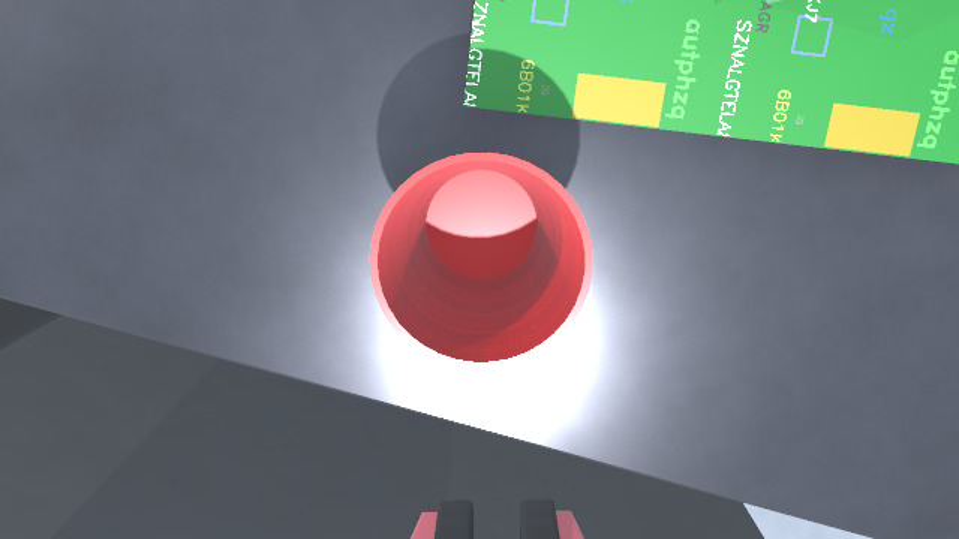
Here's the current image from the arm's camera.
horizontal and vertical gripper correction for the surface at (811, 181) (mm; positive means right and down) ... (152, -29)
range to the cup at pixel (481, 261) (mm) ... 369
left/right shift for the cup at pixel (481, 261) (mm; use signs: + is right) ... -5
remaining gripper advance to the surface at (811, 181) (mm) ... 257
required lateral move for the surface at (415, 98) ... left
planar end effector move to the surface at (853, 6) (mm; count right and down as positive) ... (157, -107)
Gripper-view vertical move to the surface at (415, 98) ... up
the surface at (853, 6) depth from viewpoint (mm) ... 331
